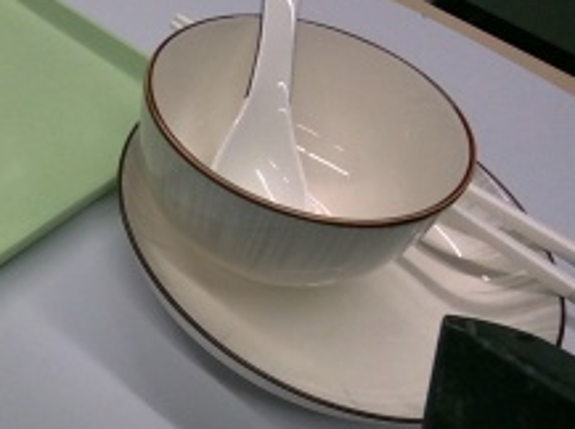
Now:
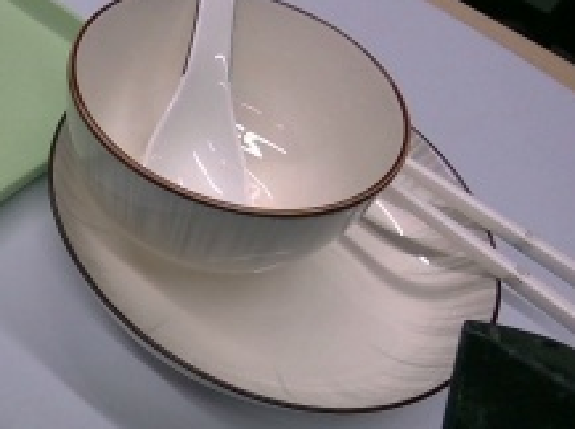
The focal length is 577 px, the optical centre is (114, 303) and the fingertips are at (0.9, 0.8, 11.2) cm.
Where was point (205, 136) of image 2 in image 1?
[267, 156]
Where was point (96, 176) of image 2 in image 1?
[170, 190]
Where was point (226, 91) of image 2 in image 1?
[287, 115]
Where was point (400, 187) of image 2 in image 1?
[461, 209]
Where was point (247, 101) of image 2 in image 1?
[307, 126]
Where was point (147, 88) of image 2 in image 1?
[209, 112]
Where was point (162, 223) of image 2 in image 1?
[238, 233]
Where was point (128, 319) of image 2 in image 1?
[202, 327]
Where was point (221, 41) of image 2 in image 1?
[282, 68]
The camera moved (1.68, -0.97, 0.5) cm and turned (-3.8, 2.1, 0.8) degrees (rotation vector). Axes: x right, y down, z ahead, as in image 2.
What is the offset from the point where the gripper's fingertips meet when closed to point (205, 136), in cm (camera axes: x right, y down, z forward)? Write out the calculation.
Same point in image 1: (267, 156)
Lens distortion: small
Without the rotation = (267, 156) rotated by (3.8, -2.1, -0.8) degrees = (245, 114)
Parallax in x = 245 − 205 = 40 px
Pixels from centre = 245 − 114 = 131 px
Depth = (focal length × move right − pixels from centre × move ahead) ÷ parallax = (577 × 1.68 − 131 × 0.5) ÷ 40 = (969.36 − 65.5) ÷ 40 = 903.86 ÷ 40 = 22.6 cm
Right of the camera = (x − centre x) × depth ÷ focal length = (205 − 114) × 22.6 ÷ 577 = 3.6 cm
Down from the camera = (y − centre y) × depth ÷ focal length = (136 − 303) × 22.6 ÷ 577 = -6.5 cm
Offset = (right, down, depth) − fingertips = (3.6, -6.5, 22.6) − (0.9, 0.8, 11.2) = (2.7, -7.3, 11.4) cm
Would the fingertips close on that exact spot? no
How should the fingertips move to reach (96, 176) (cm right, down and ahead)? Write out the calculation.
Same point in image 1: (170, 190)
Lens distortion: small
Without the rotation = (170, 190) rotated by (3.8, -2.1, -0.8) degrees = (148, 149)
Parallax in x = 148 − 96 = 52 px
Pixels from centre = 148 − 114 = 34 px
Depth = (focal length × move right − pixels from centre × move ahead) ÷ parallax = (577 × 1.68 − 34 × 0.5) ÷ 52 = (969.36 − 17) ÷ 52 = 952.36 ÷ 52 = 18.3 cm
Right of the camera = (x − centre x) × depth ÷ focal length = (96 − 114) × 18.3 ÷ 577 = -0.6 cm
Down from the camera = (y − centre y) × depth ÷ focal length = (176 − 303) × 18.3 ÷ 577 = -4.0 cm
Offset = (right, down, depth) − fingertips = (-0.6, -4.0, 18.3) − (0.9, 0.8, 11.2) = (-1.5, -4.8, 7.1) cm
Would the fingertips close on that exact spot? no
